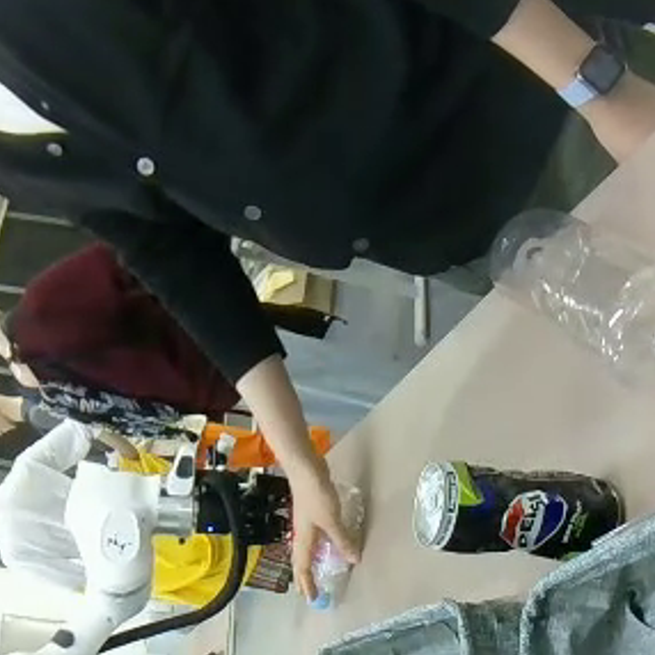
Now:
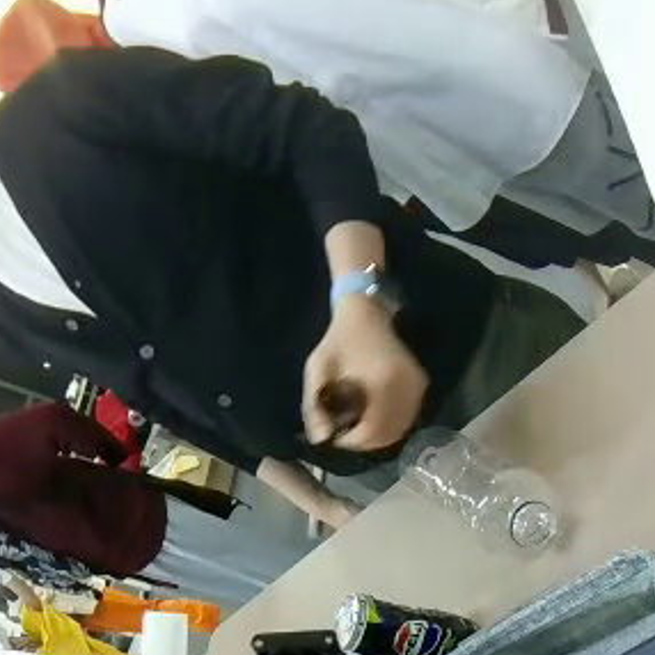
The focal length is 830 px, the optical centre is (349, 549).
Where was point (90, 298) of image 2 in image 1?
[63, 119]
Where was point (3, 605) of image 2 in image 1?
[101, 458]
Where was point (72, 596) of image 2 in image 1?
[167, 441]
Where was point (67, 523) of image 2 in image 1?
[147, 366]
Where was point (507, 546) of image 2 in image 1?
out of view
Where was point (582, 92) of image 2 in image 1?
out of view
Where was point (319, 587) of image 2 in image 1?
[413, 426]
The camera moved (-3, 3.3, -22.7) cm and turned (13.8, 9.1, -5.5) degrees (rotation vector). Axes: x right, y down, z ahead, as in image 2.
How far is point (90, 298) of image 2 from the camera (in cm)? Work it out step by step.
In image 1: (63, 119)
Lens distortion: too large to triangulate
Depth by eye: about 88.6 cm
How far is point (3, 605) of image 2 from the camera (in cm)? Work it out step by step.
In image 1: (101, 458)
Lens distortion: too large to triangulate
Depth by eye: about 276.5 cm
